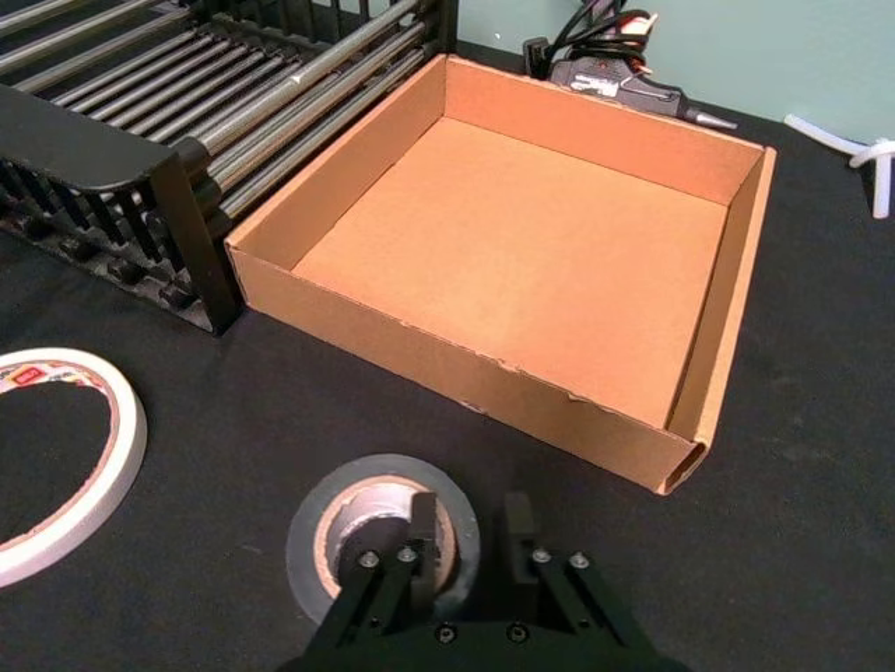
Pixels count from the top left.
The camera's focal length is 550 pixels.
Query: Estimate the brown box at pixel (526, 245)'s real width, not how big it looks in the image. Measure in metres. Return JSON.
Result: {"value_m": 0.199}
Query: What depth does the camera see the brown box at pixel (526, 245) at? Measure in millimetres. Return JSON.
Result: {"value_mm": 289}
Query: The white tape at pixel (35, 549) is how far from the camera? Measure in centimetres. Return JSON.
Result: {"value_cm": 17.6}
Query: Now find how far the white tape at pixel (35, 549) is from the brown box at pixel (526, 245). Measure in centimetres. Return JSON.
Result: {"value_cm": 23.8}
